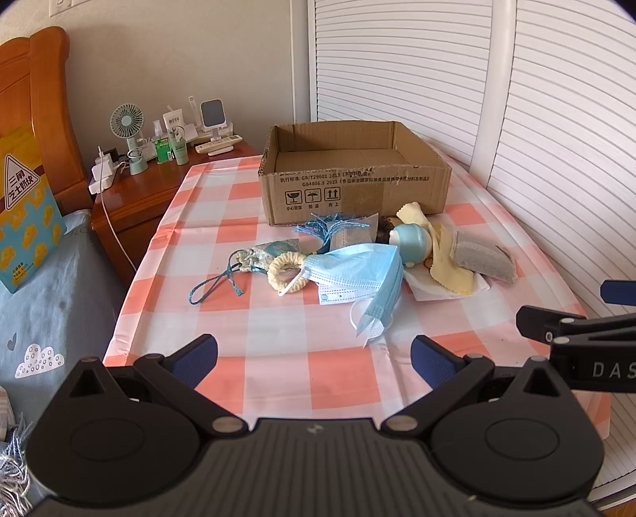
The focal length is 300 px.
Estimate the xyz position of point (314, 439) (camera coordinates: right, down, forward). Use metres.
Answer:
(0.000, 0.035, 0.053)

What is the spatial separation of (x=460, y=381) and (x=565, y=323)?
0.07 metres

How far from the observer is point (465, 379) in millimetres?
73

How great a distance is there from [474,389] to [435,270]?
0.767 feet

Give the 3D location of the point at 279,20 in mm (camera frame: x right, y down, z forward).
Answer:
(-126, -874, 784)

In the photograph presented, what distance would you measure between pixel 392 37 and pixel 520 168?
0.46 meters

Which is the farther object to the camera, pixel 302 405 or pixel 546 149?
pixel 546 149

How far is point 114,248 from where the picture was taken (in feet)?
1.97

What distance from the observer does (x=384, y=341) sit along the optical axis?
25.1cm

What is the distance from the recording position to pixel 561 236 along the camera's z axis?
387 millimetres

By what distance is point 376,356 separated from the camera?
0.796 ft

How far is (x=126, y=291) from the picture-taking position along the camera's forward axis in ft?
2.27

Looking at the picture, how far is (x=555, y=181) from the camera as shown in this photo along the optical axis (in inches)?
14.34

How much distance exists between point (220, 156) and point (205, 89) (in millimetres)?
337

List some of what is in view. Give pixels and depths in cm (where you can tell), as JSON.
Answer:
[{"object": "cream ring", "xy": [286, 273]}, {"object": "open cardboard box", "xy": [353, 179], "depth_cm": 34.7}, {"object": "drawstring pouch", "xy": [270, 252], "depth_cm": 31.8}, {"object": "bed", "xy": [47, 286]}, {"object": "small fan", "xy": [127, 123], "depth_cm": 62.8}, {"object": "checked tablecloth", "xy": [278, 370], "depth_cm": 23.9}]

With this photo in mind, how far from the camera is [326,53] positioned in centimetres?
82.0

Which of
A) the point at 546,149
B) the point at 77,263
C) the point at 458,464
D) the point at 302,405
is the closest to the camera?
the point at 458,464

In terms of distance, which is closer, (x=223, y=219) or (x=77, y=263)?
(x=223, y=219)
